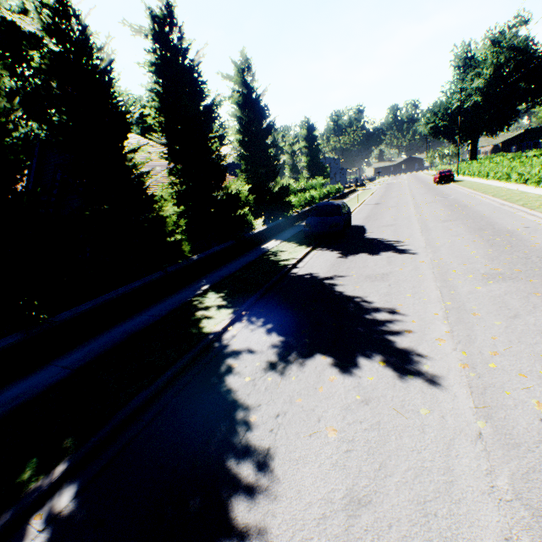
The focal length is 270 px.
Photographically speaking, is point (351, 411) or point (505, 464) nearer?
point (505, 464)

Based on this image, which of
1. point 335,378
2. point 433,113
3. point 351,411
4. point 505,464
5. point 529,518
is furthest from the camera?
point 433,113

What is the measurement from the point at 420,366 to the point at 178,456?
3.55 meters

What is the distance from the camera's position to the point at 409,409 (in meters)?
3.38

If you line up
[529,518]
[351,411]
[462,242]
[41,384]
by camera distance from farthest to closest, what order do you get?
[462,242]
[41,384]
[351,411]
[529,518]

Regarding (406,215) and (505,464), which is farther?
(406,215)

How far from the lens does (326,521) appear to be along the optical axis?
94.8 inches

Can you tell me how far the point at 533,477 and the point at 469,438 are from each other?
519 mm

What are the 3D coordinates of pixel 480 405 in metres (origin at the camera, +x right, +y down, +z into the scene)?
(2.53, 1.62, 3.28)

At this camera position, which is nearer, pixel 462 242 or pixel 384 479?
pixel 384 479

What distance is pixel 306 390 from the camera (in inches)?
156

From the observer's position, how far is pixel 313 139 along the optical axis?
2266 inches

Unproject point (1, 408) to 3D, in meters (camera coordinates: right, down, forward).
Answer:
(-4.51, 2.30, 4.54)

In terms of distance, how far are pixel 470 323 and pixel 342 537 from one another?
4.21 m

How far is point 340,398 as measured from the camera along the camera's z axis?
3.72 metres

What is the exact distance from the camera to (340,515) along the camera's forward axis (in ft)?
7.98

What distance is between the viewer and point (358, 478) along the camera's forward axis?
270 cm

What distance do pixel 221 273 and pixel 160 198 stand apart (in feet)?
18.6

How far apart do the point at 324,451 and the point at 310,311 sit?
354 centimetres

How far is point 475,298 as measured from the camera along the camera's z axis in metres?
5.72

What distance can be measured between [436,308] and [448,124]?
227 feet

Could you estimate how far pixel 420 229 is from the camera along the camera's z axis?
12.5m

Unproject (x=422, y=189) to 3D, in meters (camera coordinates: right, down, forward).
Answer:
(17.85, -9.65, 32.00)
